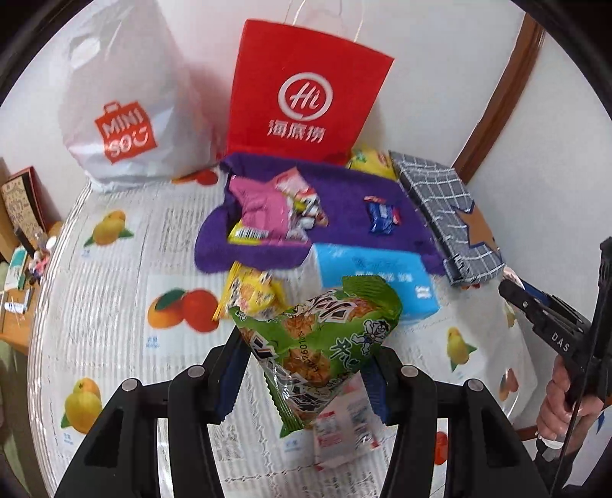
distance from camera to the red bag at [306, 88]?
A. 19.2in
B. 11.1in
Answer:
B.
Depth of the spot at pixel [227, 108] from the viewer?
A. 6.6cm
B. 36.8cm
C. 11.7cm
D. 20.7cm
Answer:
B.
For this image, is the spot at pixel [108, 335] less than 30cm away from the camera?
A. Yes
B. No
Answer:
A.
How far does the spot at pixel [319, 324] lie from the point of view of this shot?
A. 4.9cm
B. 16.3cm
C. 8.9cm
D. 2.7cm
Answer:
C.
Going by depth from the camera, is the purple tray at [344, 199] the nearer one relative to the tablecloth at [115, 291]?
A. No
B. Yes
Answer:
A.
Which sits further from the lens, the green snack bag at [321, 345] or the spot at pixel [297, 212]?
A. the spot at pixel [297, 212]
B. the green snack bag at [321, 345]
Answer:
A.
